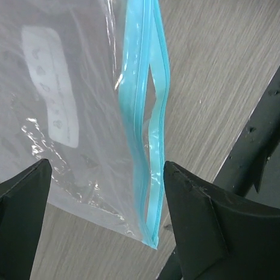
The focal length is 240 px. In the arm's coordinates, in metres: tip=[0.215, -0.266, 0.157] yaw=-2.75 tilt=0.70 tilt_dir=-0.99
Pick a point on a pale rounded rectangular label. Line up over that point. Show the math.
Pale rounded rectangular label: pixel (52, 87)
Going straight down, the gripper lands at: (127, 130)
Gap right in the image ≈ -0.092 m
Gap up in the image ≈ 0.051 m
Image right, in the arm's axes = (cos(yaw), sin(yaw)) = (cos(-2.75), sin(-2.75)) = (-0.924, -0.382)
Image up, in the arm's axes = (-sin(yaw), cos(yaw)) = (0.382, -0.924)
Move = gap right × image right + gap up × image up = -0.092 × (-0.924, -0.382) + 0.051 × (0.382, -0.924) = (0.104, -0.012) m
New position = tip + move = (0.215, -0.266) + (0.104, -0.012) = (0.319, -0.278) m
Length of the move = √(0.104² + (-0.012)²) = 0.105 m
Lined up already (within 0.02 m)? 0.105 ≥ 0.02, so no
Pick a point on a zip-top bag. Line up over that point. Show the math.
Zip-top bag: pixel (10, 92)
Going straight down, the gripper lands at: (127, 130)
Gap right in the image ≈ -0.147 m
Gap up in the image ≈ 0.045 m
Image right, in the arm's axes = (cos(yaw), sin(yaw)) = (cos(-2.75), sin(-2.75)) = (-0.924, -0.382)
Image up, in the arm's axes = (-sin(yaw), cos(yaw)) = (0.382, -0.924)
Move = gap right × image right + gap up × image up = -0.147 × (-0.924, -0.382) + 0.045 × (0.382, -0.924) = (0.153, 0.015) m
New position = tip + move = (0.215, -0.266) + (0.153, 0.015) = (0.368, -0.251) m
Length of the move = √(0.153² + 0.015²) = 0.154 m
Lined up already (within 0.02 m)? 0.154 ≥ 0.02, so no
